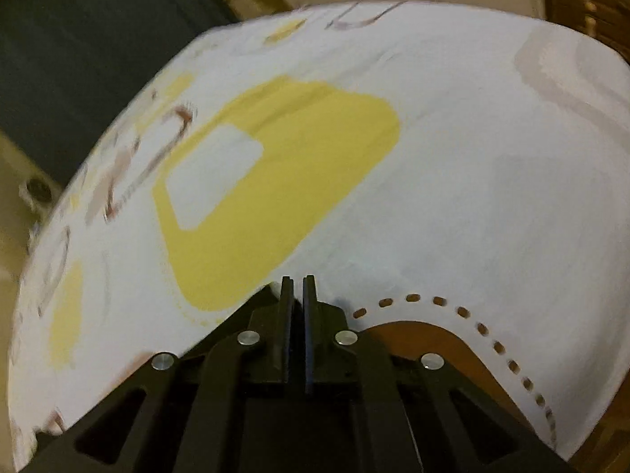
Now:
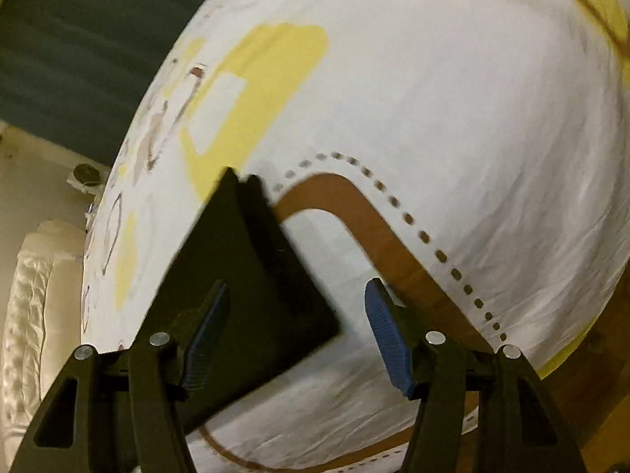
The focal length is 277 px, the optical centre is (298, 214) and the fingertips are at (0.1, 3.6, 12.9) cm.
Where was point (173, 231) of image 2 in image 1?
[133, 314]
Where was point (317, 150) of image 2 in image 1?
[408, 287]
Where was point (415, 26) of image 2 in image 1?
[522, 137]
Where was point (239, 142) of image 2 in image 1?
[258, 230]
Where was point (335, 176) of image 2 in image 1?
[439, 329]
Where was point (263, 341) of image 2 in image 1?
out of view
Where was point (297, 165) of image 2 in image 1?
[375, 300]
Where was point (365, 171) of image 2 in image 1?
[480, 327]
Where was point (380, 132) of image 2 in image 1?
[501, 279]
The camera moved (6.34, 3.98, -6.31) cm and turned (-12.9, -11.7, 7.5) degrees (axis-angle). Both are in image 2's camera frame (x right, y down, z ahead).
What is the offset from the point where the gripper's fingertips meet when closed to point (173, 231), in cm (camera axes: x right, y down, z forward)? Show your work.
In image 1: (133, 314)
Lens distortion: too large to triangulate
Estimated depth ≈ 30.2 cm
Right of the camera ≈ -14.8 cm
Down from the camera ≈ 2.0 cm
From the fingertips = (right, down, depth) − fingertips = (-14.8, 2.0, 30.2) − (0.1, 3.6, 12.9) = (-14.9, -1.6, 17.3) cm
Would closing now pinch that exact spot? no
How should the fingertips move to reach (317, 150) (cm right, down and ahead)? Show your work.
In image 1: (408, 287)
Lens distortion: small
With the camera's turn undone = (408, 287) rotated by (12.9, 11.7, -7.5) degrees = (481, 208)
Parallax in x = 481 − 317 = 164 px
Pixels from centre = 481 − 298 = 183 px
Depth = (focal length × move right − pixels from centre × move ahead) ÷ parallax = (277 × 6.34 − 183 × (-6.31)) ÷ 164 = (1756.18 − (-1154.73)) ÷ 164 = 2910.91 ÷ 164 = 17.7 cm
Right of the camera = (x − centre x) × depth ÷ focal length = (317 − 298) × 17.7 ÷ 277 = 1.2 cm
Down from the camera = (y − centre y) × depth ÷ focal length = (150 − 214) × 17.7 ÷ 277 = -4.1 cm
From the fingertips = (right, down, depth) − fingertips = (1.2, -4.1, 17.7) − (0.1, 3.6, 12.9) = (1.1, -7.7, 4.8) cm
Would closing now pinch that exact spot? no
